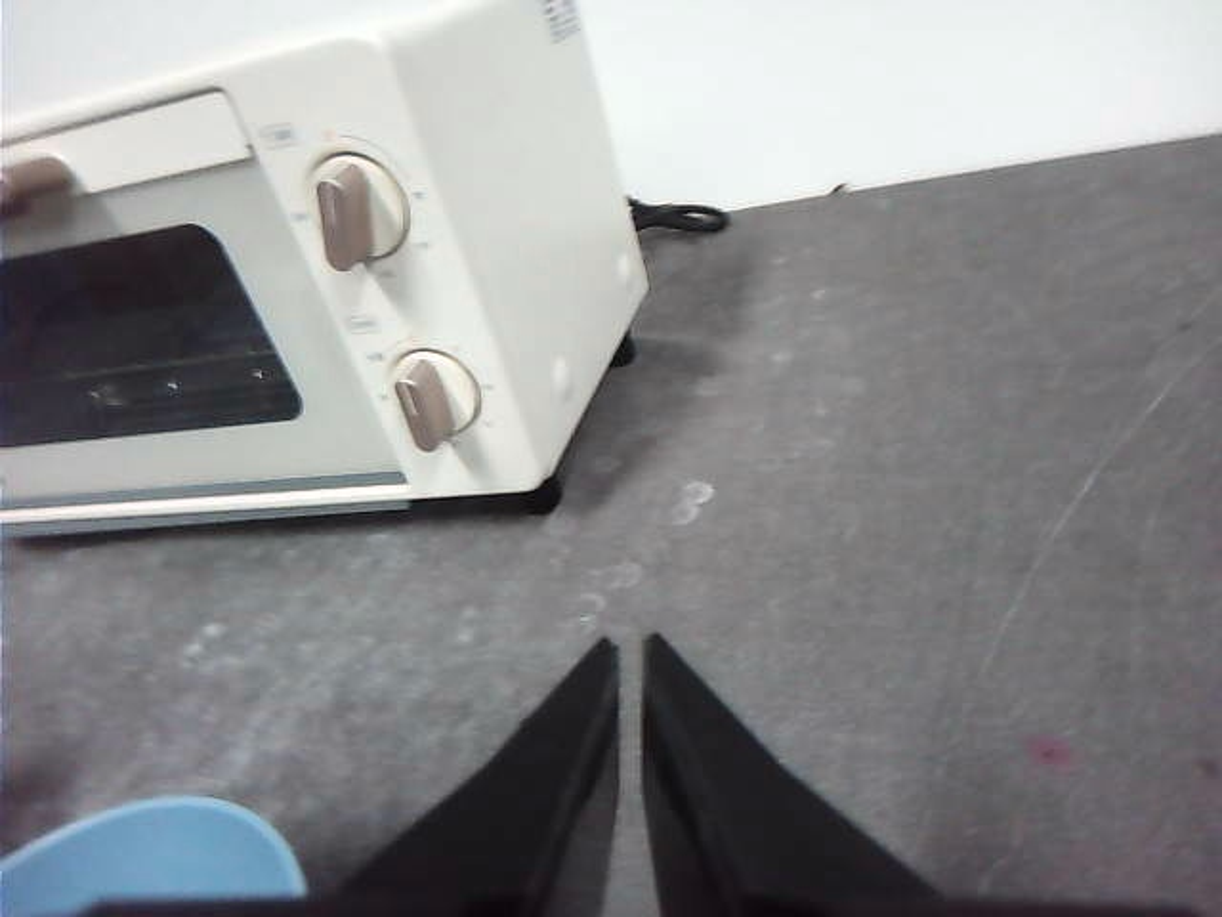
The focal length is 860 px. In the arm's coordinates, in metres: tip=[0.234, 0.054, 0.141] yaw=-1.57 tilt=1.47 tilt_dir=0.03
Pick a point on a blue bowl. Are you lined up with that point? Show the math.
Blue bowl: pixel (144, 849)
Spot straight below the gripper: below the picture
Offset right in the picture ≈ -0.149 m
Offset up in the picture ≈ 0.053 m
Picture right, in the arm's axes = (cos(yaw), sin(yaw)) = (cos(-1.57), sin(-1.57)) = (0.001, -1.000)
Picture up, in the arm's axes = (-sin(yaw), cos(yaw)) = (1.000, 0.001)
Move = offset right × picture right + offset up × picture up = -0.149 × (0.001, -1.000) + 0.053 × (1.000, 0.001) = (0.053, 0.149) m
New position = tip + move = (0.234, 0.054) + (0.053, 0.149) = (0.287, 0.203) m
Distance to move = √(0.053² + 0.149²) = 0.158 m
Lined up (within 0.02 m)? 0.158 ≥ 0.02, so no
